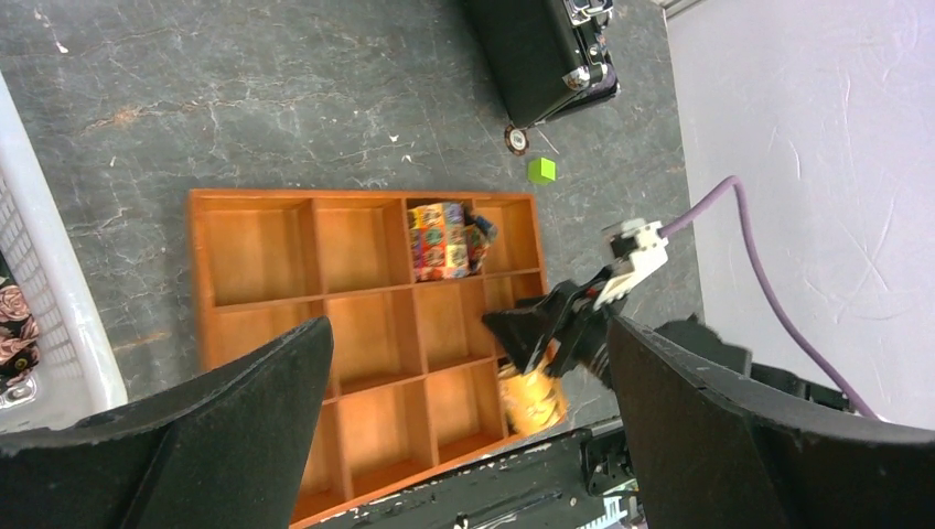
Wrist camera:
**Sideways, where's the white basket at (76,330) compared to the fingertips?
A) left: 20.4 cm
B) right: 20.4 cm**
A

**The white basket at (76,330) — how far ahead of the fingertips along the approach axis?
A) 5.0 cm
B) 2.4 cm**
A

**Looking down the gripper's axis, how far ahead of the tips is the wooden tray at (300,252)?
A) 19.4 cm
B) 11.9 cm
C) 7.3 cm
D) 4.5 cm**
A

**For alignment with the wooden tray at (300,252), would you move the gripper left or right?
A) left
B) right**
A

